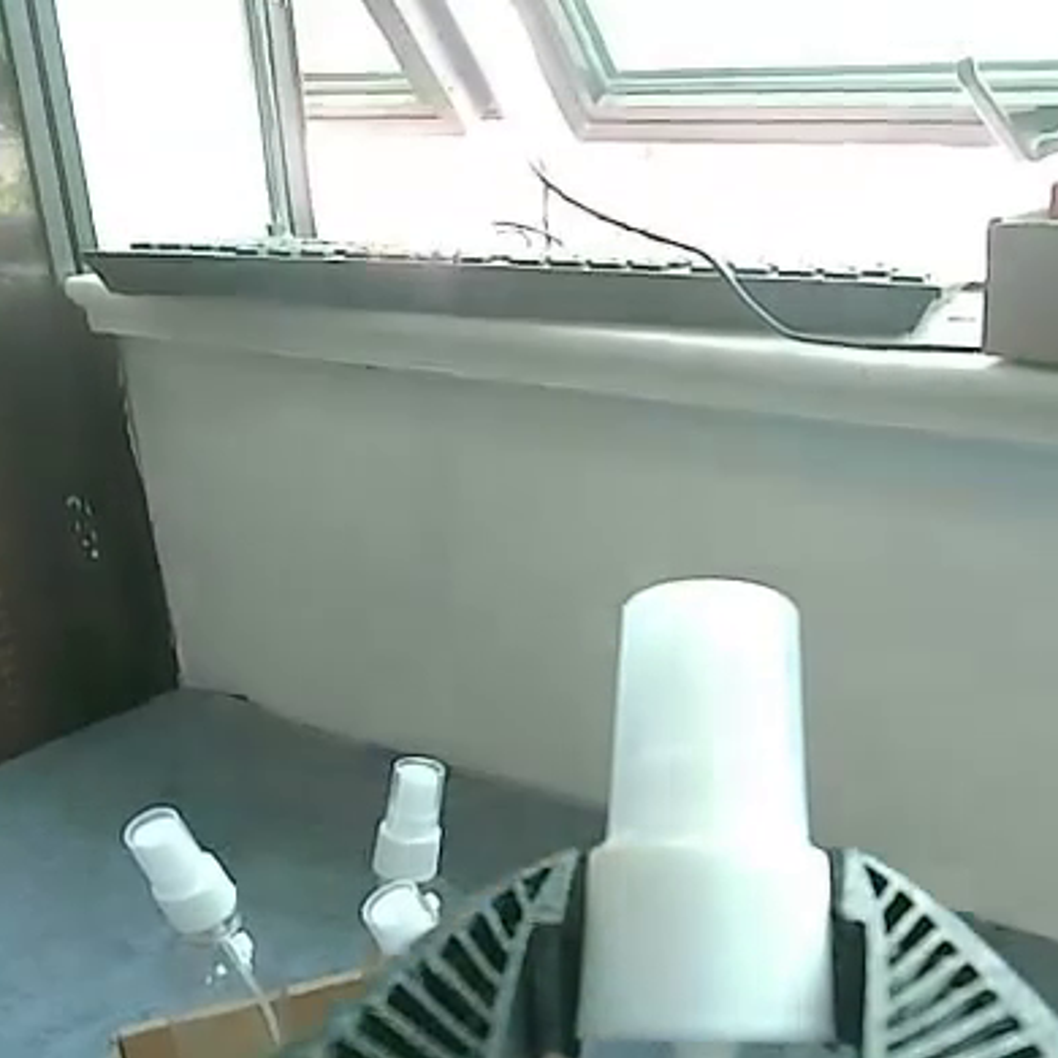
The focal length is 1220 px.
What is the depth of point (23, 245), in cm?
68.3
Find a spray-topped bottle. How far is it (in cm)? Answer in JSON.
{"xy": [402, 910], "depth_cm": 35.6}
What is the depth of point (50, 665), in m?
0.752
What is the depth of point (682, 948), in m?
0.116
